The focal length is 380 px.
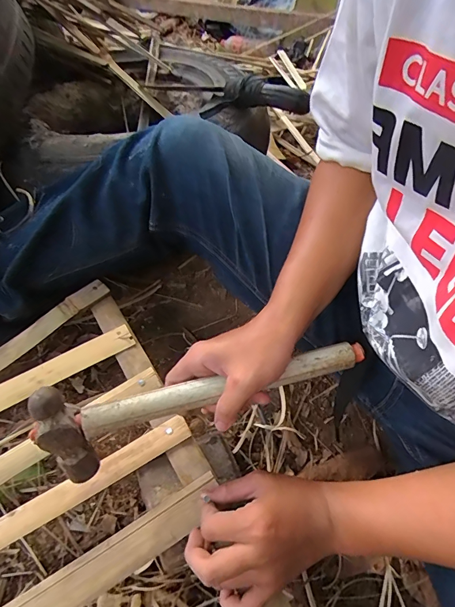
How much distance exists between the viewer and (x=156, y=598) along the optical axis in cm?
36.9

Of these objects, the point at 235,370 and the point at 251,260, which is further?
the point at 251,260

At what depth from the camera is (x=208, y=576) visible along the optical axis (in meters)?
0.282

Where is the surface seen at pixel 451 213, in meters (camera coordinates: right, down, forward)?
(0.150, -0.060, 0.252)

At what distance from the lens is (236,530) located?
0.298 meters

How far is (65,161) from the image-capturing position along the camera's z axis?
1.766 ft

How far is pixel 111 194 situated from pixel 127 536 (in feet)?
1.216

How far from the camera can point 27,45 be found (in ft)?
2.043

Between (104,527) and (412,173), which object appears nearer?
(412,173)

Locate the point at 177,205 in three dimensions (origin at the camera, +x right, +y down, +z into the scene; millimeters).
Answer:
(-61, -117, 453)

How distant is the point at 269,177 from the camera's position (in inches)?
17.68

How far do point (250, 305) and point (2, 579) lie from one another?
1.261 ft

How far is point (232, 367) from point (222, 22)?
77.91 inches

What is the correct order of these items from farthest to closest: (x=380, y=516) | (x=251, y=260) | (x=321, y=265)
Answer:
(x=251, y=260) > (x=321, y=265) > (x=380, y=516)

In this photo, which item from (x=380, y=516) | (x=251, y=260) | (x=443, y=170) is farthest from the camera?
(x=251, y=260)

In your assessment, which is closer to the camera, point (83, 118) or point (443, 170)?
point (443, 170)

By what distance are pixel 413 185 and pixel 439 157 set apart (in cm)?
3.4

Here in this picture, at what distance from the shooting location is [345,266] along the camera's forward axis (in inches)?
14.19

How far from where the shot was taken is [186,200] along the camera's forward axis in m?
0.451

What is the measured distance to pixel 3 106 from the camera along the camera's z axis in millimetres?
523

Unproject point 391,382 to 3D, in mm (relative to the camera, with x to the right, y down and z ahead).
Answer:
(157, 75, 359)

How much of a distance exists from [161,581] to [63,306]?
1.097 ft

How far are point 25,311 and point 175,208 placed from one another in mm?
242
